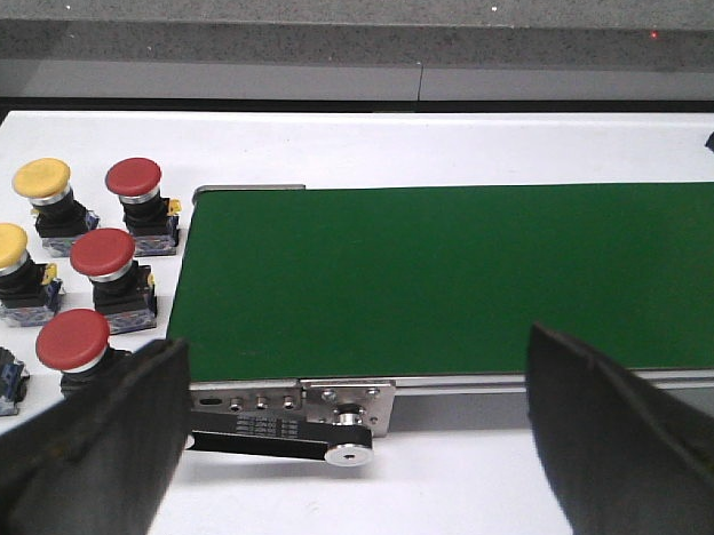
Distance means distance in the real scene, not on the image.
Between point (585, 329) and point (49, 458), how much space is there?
1.017ft

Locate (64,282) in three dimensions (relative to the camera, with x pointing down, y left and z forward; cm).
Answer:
(1.1, 22.0, 42.7)

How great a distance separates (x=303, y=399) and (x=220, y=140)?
315mm

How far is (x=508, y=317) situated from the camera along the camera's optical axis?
333mm

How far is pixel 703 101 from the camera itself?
57.9 centimetres

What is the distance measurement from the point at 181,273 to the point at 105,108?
30.5cm

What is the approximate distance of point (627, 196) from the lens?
0.400 meters

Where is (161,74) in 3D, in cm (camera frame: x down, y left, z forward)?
(-18.7, 18.9, 53.9)

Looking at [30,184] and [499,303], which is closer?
[499,303]

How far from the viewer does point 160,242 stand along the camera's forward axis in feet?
1.426

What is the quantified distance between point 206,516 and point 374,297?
15.6cm

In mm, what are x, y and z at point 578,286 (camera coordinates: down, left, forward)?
(11, -136, 348)

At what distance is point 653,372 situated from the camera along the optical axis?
0.312m

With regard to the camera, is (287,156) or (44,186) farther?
(287,156)

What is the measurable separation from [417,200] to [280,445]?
0.186 meters

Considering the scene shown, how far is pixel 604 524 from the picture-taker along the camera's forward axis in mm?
86

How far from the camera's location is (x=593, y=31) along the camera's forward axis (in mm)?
497

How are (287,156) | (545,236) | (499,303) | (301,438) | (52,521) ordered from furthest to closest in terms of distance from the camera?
(287,156), (545,236), (499,303), (301,438), (52,521)

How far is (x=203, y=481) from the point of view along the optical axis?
1.114ft

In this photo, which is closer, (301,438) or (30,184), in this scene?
(301,438)

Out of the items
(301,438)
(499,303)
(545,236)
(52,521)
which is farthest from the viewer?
(545,236)

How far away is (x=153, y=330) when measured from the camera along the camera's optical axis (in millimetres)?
403

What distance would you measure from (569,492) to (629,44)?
525 mm
